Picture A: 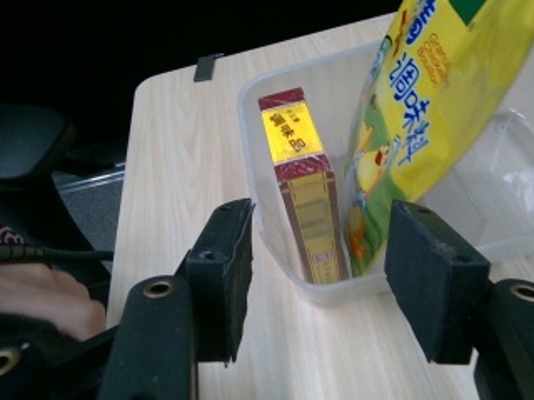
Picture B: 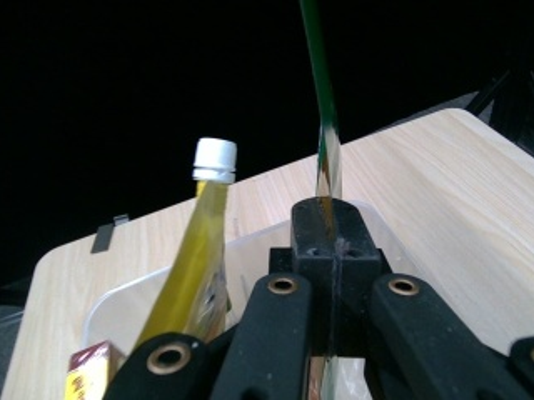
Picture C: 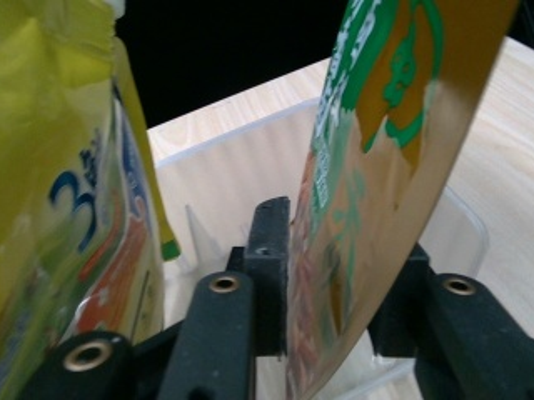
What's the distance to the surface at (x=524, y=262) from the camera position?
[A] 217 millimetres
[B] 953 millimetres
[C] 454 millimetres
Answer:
[A]
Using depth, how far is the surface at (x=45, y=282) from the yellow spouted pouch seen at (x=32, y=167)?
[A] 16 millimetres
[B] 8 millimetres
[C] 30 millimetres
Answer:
[C]
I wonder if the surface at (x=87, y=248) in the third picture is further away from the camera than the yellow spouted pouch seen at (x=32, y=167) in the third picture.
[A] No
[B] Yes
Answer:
[B]
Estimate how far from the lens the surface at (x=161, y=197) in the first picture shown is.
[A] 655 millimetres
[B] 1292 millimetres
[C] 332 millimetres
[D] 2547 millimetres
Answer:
[C]
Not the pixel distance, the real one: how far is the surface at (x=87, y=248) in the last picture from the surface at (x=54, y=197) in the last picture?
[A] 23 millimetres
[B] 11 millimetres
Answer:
[A]
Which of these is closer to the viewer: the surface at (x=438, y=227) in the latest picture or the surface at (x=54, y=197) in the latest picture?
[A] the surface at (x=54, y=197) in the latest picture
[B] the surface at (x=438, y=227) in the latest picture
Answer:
[A]
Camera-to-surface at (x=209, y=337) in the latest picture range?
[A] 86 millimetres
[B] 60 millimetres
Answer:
[B]
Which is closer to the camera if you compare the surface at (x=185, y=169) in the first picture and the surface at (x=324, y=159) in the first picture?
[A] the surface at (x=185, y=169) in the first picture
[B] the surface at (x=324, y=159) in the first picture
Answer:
[B]
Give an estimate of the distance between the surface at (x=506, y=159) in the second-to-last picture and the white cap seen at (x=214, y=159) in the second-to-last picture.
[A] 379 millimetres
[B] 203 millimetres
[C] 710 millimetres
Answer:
[A]
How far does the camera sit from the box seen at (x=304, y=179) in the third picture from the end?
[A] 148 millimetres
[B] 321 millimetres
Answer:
[A]
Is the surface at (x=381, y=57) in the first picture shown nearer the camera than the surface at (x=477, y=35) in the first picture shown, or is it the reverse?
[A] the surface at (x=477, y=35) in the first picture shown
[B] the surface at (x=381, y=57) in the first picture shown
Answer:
[A]
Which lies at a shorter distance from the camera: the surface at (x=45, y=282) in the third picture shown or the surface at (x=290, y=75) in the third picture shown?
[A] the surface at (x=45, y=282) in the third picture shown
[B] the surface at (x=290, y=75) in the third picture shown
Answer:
[A]
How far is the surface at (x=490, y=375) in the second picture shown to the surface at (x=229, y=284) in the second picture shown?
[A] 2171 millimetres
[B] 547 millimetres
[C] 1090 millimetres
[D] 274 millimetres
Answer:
[D]
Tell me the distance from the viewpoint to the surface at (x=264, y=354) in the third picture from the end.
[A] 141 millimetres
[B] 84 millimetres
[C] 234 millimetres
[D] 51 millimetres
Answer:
[C]
